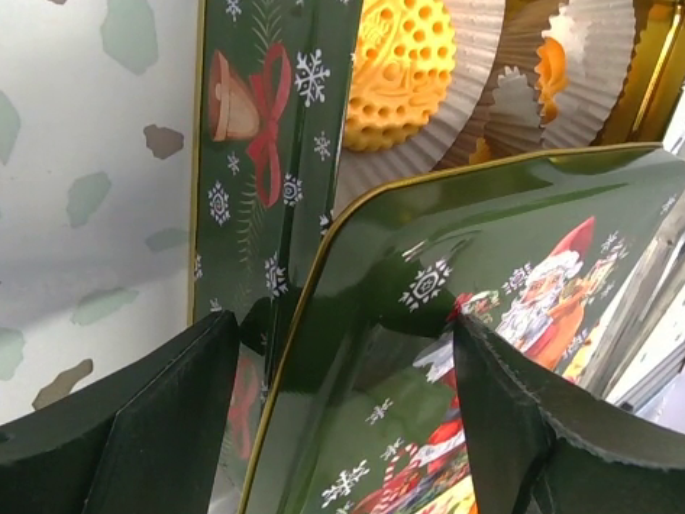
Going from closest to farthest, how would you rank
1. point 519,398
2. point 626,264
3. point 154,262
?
point 519,398 → point 154,262 → point 626,264

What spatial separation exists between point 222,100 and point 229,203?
0.082 feet

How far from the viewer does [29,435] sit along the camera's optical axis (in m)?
0.076

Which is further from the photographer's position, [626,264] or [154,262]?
[626,264]

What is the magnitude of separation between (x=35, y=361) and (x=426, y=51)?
13.5 cm

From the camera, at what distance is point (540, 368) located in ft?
0.330

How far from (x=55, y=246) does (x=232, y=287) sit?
0.044 meters

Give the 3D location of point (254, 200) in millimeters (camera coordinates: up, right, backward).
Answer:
(13, -20, -132)

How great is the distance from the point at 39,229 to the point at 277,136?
0.211 ft

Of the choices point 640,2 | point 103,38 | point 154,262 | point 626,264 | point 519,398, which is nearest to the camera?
point 519,398

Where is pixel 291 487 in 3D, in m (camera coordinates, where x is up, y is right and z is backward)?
(-0.059, -0.013, -0.150)

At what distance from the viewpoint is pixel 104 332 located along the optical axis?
16.4cm

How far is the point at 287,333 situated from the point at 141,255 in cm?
5.4

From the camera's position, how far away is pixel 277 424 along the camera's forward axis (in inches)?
5.61

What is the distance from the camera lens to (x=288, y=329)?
0.130 m

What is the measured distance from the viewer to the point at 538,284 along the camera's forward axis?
17.1 centimetres

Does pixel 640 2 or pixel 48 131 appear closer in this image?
pixel 48 131

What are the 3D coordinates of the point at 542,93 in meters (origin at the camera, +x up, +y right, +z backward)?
(0.057, 0.070, -0.192)

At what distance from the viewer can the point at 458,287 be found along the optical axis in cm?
13.9

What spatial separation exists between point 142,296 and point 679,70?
0.670 feet

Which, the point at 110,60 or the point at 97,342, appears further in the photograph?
the point at 97,342

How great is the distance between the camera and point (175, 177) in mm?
154

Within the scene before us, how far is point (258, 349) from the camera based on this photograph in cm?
14.5
